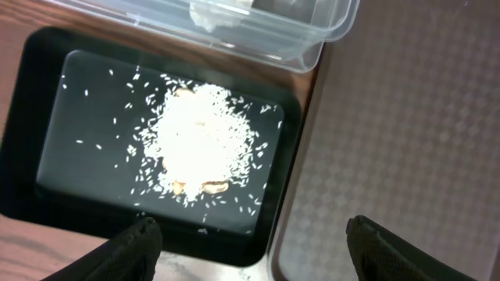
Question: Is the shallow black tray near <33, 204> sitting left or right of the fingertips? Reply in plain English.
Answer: Horizontally, the shallow black tray near <33, 204> is offset from the gripper to the left.

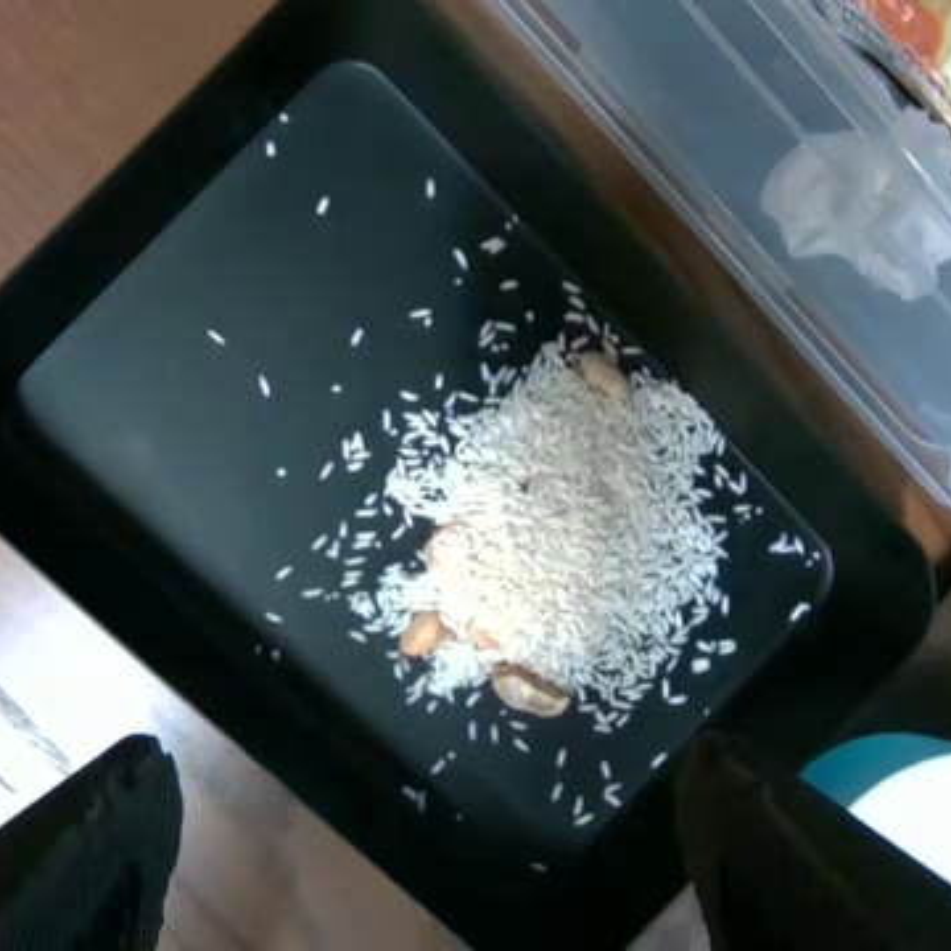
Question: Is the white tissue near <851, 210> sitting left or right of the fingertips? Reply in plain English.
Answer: Horizontally, the white tissue near <851, 210> is offset from the gripper to the right.

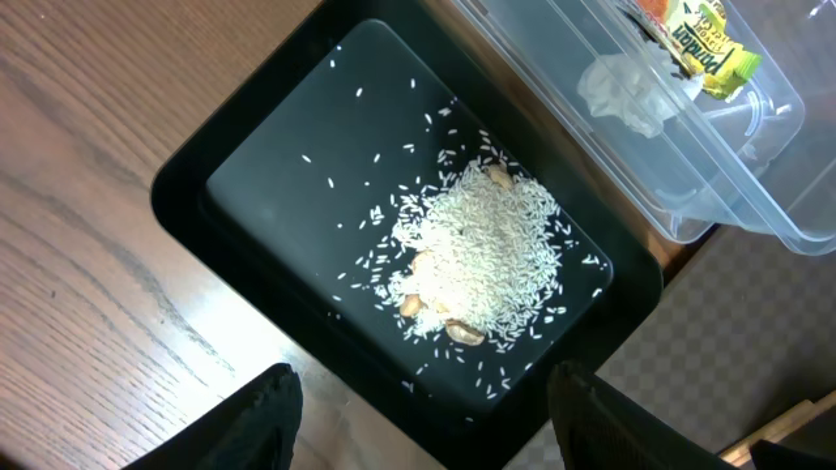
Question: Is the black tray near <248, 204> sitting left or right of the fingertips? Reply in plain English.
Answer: Horizontally, the black tray near <248, 204> is offset from the gripper to the left.

